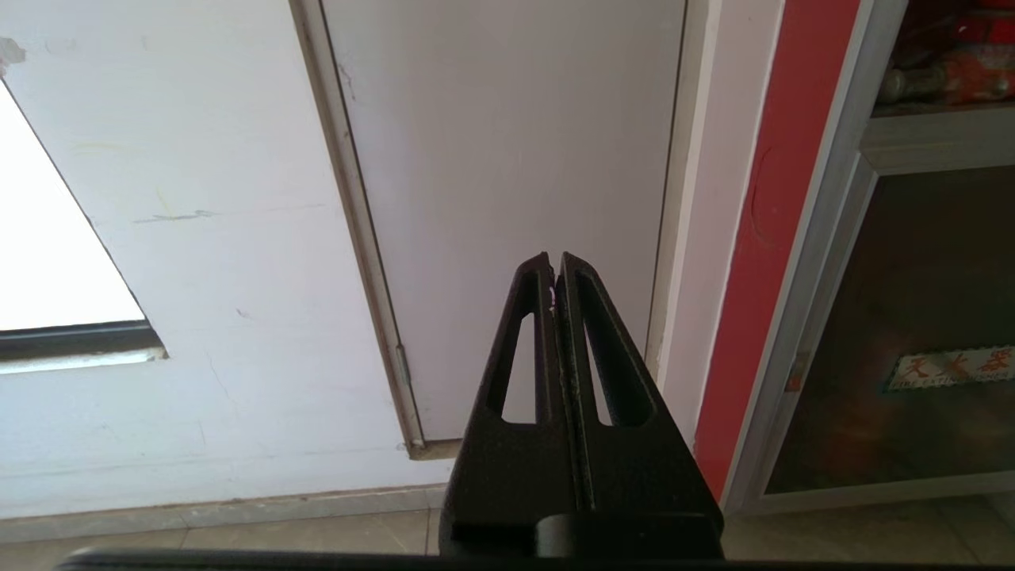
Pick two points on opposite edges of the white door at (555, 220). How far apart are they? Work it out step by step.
True span ≈ 49.5 cm
Endpoints: (373, 220), (660, 220)
Span in the image = 660 − 373 = 287 px
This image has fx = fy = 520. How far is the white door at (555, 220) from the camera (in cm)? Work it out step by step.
Depth = focal length × true span ÷ span in the image = 520 × 49.5 ÷ 287 = 89.7 cm
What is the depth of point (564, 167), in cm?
84.5
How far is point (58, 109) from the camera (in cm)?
74.6
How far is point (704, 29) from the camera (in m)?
0.728
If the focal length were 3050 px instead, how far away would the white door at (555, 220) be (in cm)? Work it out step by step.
Depth = focal length × true span ÷ span in the image = 3050 × 49.5 ÷ 287 = 526.0 cm
